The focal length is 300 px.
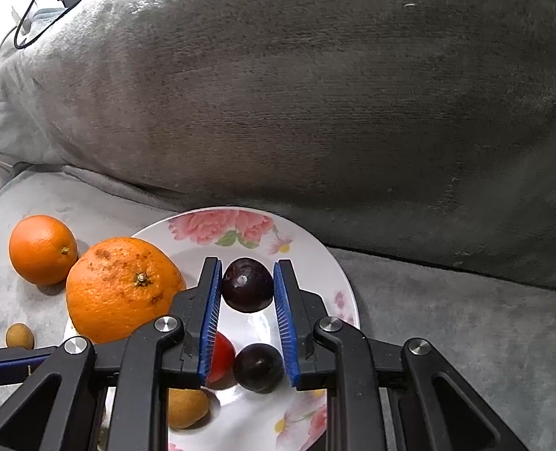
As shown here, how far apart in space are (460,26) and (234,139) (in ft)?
0.423

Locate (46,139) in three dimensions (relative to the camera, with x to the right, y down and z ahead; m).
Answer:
(-0.316, -0.112, 0.304)

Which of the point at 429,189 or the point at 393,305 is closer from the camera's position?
the point at 429,189

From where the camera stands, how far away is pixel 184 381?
67 mm

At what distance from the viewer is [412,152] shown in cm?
13.0

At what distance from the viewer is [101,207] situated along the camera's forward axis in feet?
0.903

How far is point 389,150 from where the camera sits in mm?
134

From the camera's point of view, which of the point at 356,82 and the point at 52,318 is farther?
the point at 52,318

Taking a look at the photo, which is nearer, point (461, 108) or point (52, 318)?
point (461, 108)

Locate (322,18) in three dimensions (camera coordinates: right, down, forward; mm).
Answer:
(20, -82, 98)

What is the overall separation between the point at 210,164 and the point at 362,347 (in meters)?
0.147

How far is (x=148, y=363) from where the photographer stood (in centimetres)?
6.3

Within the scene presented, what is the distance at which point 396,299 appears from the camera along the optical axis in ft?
0.562

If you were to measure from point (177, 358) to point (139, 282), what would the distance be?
0.271 feet

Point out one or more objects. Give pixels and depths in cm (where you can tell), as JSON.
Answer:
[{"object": "held plum", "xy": [246, 283], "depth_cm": 11.6}, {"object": "grey blanket", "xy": [482, 346]}]

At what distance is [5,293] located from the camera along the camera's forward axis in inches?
8.17

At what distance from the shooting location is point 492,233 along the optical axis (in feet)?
0.462

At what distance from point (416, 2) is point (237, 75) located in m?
0.089
